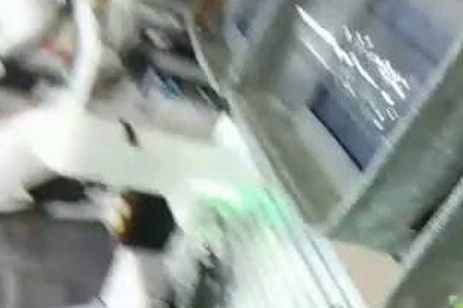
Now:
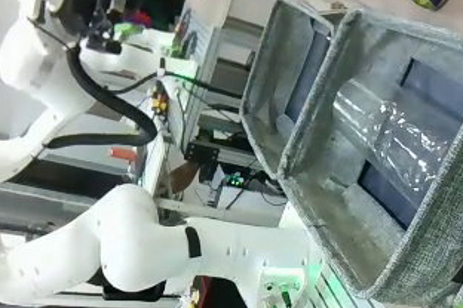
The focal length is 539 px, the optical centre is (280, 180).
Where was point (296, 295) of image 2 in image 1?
[229, 214]
